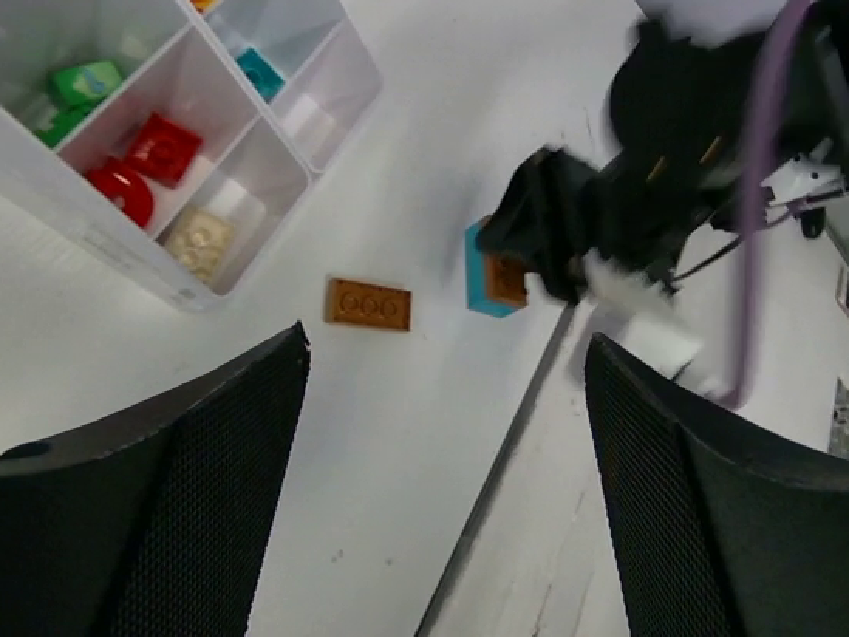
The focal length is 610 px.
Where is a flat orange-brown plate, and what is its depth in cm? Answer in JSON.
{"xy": [368, 303], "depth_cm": 44.1}
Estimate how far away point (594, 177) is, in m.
0.336
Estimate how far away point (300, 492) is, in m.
0.392
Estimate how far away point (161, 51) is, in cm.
27.9
